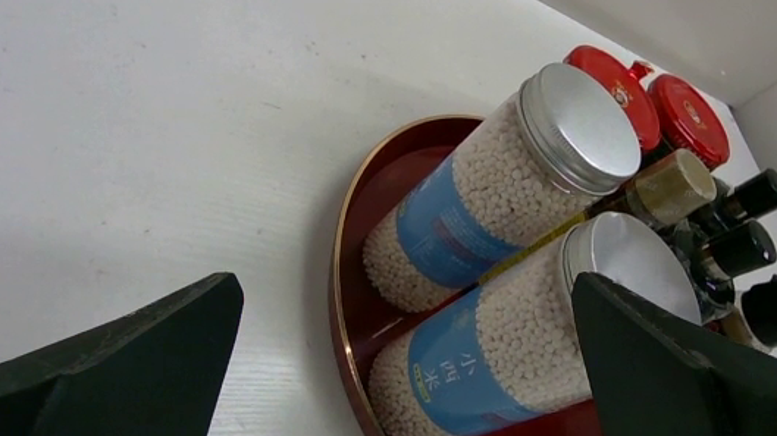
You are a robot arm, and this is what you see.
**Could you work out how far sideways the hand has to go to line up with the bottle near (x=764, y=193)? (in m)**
0.211 m to the right

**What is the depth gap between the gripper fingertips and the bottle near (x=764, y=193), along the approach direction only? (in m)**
0.150 m

